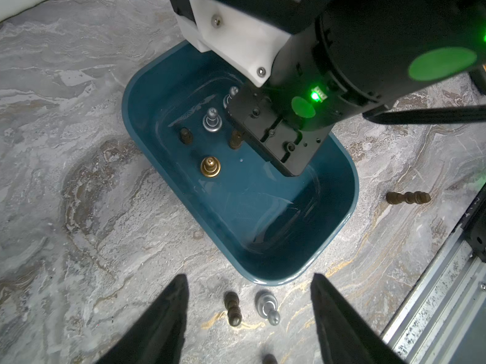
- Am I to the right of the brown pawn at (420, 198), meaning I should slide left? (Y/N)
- N
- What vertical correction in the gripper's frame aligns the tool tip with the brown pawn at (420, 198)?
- down by 0.057 m
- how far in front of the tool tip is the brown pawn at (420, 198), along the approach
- 0.149 m
